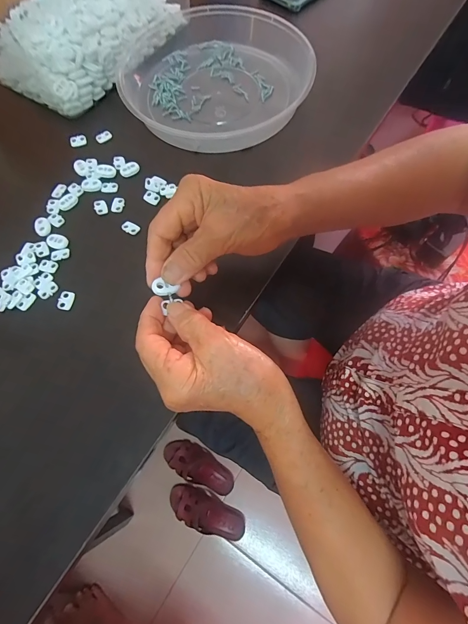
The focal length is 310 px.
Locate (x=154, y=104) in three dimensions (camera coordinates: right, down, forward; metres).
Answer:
(-0.103, -0.270, 0.409)

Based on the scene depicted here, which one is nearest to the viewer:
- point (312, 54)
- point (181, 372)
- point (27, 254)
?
point (181, 372)

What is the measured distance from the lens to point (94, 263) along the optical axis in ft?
1.077

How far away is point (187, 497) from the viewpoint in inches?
34.38

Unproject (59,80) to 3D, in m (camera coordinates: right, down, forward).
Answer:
(-0.208, -0.276, 0.377)

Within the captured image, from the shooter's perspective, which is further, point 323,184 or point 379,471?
point 379,471

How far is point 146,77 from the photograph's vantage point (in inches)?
16.75

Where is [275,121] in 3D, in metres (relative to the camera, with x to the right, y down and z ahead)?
(0.046, -0.213, 0.350)

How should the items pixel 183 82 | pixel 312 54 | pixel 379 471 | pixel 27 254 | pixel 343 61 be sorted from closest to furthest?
pixel 379 471 → pixel 27 254 → pixel 312 54 → pixel 183 82 → pixel 343 61

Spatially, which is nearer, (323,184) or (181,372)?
(181,372)

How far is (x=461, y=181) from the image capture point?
26.7 cm

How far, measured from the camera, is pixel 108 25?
397 mm

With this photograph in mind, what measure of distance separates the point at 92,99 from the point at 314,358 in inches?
20.81

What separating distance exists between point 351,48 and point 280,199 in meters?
0.602

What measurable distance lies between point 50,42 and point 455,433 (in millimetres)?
590

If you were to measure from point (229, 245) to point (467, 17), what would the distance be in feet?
2.694

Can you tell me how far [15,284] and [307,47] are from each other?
1.435 feet

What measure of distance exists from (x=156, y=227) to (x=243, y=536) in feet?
3.017

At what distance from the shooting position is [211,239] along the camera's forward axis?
224 mm

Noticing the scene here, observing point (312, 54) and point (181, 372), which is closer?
point (181, 372)

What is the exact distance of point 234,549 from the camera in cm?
84.3

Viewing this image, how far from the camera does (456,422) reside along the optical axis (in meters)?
0.212

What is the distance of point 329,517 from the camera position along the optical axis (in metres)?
0.222
